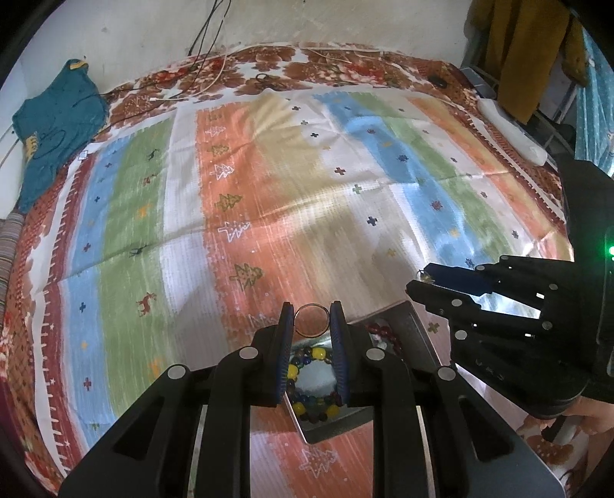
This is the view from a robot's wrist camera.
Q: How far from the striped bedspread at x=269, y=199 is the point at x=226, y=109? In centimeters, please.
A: Around 33.0 centimetres, point to point.
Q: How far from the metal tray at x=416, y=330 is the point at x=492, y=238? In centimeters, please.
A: Around 30.5 centimetres, point to point.
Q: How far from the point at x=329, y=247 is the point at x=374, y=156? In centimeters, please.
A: Around 22.9 centimetres, point to point.
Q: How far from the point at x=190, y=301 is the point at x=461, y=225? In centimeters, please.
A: Around 43.4 centimetres, point to point.
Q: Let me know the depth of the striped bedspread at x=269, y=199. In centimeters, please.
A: Looks like 33.3 centimetres.
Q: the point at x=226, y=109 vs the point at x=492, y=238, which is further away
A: The point at x=226, y=109 is farther.
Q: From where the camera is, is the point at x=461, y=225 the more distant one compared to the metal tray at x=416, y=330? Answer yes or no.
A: yes
